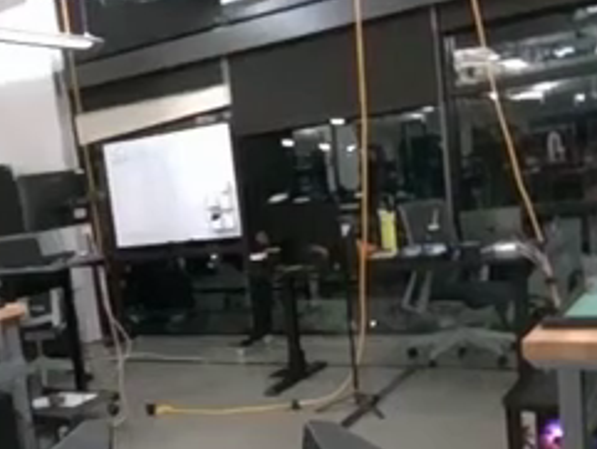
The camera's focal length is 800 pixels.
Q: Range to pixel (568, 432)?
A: Somewhere near 2.07 meters.
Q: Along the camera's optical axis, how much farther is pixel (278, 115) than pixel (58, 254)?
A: 1.47 meters behind.
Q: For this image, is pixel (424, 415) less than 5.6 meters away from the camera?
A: Yes
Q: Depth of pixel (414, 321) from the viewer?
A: 5.10 meters.
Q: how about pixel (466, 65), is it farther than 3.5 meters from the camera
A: Yes
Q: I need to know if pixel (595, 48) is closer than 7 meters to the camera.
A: Yes
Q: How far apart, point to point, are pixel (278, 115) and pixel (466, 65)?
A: About 1.12 meters apart.
